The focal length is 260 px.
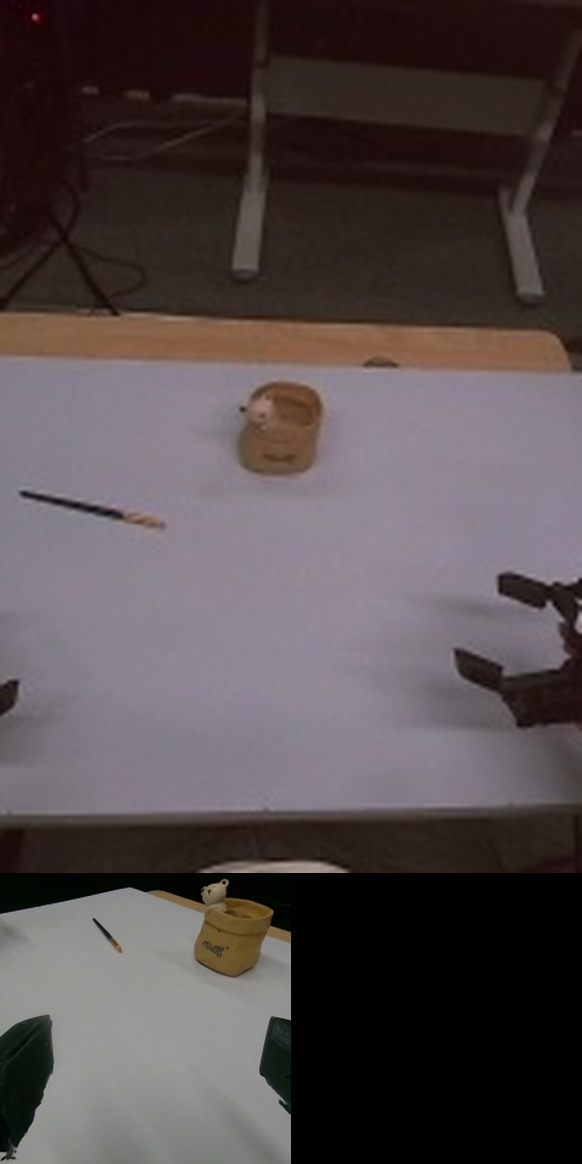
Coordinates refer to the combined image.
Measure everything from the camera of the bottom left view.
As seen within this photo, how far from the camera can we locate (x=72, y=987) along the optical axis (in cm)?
32.9

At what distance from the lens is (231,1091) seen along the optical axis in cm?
21.6

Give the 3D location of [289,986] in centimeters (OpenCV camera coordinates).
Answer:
(17.7, -4.0, 33.5)

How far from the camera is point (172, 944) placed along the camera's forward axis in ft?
1.401

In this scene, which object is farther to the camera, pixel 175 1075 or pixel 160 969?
pixel 160 969

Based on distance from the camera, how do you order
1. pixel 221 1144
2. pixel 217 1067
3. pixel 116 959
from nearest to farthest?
pixel 221 1144 → pixel 217 1067 → pixel 116 959

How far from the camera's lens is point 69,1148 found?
17.8 cm

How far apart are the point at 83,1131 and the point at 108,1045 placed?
86 mm

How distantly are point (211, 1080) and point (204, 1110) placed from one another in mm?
29

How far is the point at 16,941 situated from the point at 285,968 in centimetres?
41.9

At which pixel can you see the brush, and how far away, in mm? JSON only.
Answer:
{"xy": [108, 935], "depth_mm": 436}

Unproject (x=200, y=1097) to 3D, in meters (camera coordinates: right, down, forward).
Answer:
(0.043, 0.063, 0.211)

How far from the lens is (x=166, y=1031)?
0.883 ft

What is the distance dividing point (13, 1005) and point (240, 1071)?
0.252 m

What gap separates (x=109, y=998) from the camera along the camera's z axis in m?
0.312

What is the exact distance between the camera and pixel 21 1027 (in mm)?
79

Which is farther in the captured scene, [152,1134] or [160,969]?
[160,969]

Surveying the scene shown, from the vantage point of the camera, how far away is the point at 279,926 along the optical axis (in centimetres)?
167.0
